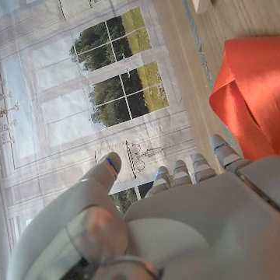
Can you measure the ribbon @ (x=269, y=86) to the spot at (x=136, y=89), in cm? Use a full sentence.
As the crow flies, the ribbon @ (x=269, y=86) to the spot at (x=136, y=89) is 47.2 cm.
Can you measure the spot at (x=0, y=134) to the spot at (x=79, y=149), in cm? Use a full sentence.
As the crow flies, the spot at (x=0, y=134) to the spot at (x=79, y=149) is 30.6 cm.
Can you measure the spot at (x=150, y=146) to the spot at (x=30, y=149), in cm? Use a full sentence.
As the crow flies, the spot at (x=150, y=146) to the spot at (x=30, y=149) is 40.5 cm.
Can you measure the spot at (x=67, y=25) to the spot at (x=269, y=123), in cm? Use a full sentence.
As the crow flies, the spot at (x=67, y=25) to the spot at (x=269, y=123) is 72.4 cm.
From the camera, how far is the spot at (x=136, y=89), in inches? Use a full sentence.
The spot at (x=136, y=89) has a depth from the camera of 22.3 in.
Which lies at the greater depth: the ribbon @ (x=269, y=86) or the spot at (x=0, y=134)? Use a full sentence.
Between the ribbon @ (x=269, y=86) and the spot at (x=0, y=134), the object deeper in the scene is the spot at (x=0, y=134).
